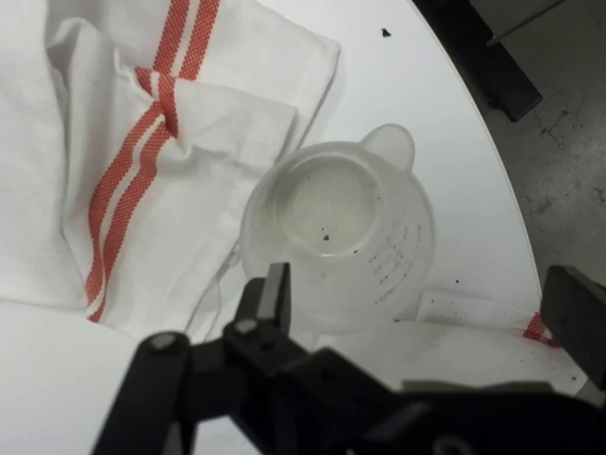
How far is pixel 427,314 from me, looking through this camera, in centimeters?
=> The depth is 27.5 cm.
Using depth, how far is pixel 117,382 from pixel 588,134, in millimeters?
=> 1032 mm or so.
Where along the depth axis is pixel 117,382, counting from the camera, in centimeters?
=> About 29.8 cm from the camera.
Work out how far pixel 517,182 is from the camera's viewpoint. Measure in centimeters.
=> Looks like 98.7 cm.
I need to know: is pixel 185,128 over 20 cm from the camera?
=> Yes
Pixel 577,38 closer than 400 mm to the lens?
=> No
